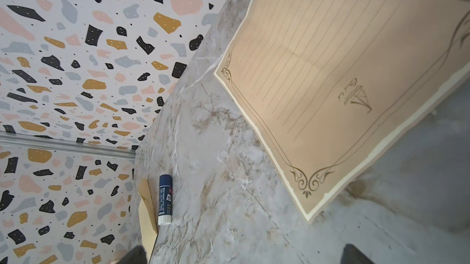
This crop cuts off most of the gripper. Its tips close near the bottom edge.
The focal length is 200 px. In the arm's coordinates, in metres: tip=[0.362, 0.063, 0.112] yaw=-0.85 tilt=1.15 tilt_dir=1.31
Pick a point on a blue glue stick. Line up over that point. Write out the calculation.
Blue glue stick: pixel (164, 215)
Spot straight below the gripper: (340, 245)
Offset right in the picture ≈ -0.354 m
Offset up in the picture ≈ 0.038 m
Picture right, in the arm's axes = (cos(yaw), sin(yaw)) = (cos(-0.85), sin(-0.85)) = (0.660, -0.751)
Picture up, in the arm's axes = (-sin(yaw), cos(yaw)) = (0.751, 0.660)
Move = offset right × picture right + offset up × picture up = -0.354 × (0.660, -0.751) + 0.038 × (0.751, 0.660) = (-0.205, 0.291) m
Goal = tip + move = (0.362, 0.063) + (-0.205, 0.291) = (0.157, 0.354) m
Distance to move = √((-0.205)² + 0.291²) = 0.356 m
Already lined up (within 0.02 m)? 0.356 ≥ 0.02, so no
